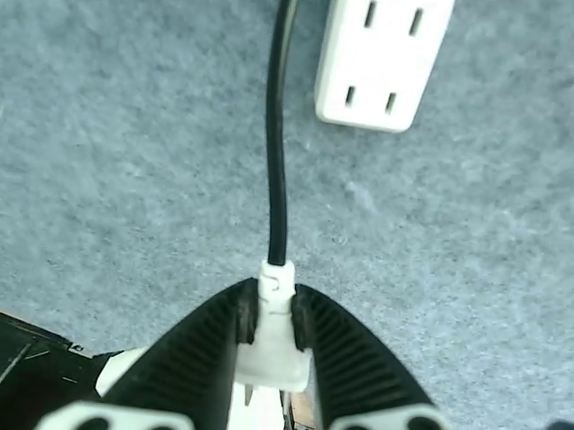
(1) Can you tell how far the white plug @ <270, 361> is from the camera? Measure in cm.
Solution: 12 cm.
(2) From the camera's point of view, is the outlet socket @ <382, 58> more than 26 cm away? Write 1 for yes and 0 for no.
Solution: 0
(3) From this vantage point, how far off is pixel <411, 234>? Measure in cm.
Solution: 16 cm.
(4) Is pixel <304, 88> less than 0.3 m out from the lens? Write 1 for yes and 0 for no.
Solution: 1
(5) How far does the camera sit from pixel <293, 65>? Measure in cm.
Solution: 13 cm.
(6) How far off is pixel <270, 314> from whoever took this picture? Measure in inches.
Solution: 4 in.
